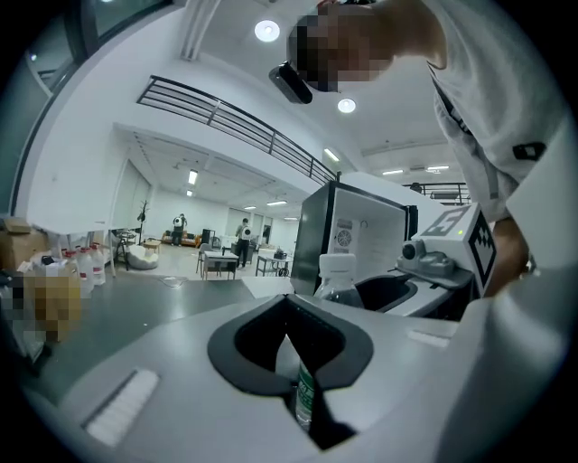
[request] For the log: distance between the dark fridge at pixel column 357, row 235 and the spot at pixel column 228, row 184?
[reply] Approximately 4.62 metres.
[request] what is distance of the spot at pixel column 242, row 243 to the camera
[reply] Approximately 4.69 metres.
[request] Distance of the spot at pixel column 318, row 115 from the lens?
[reply] Approximately 4.13 metres.
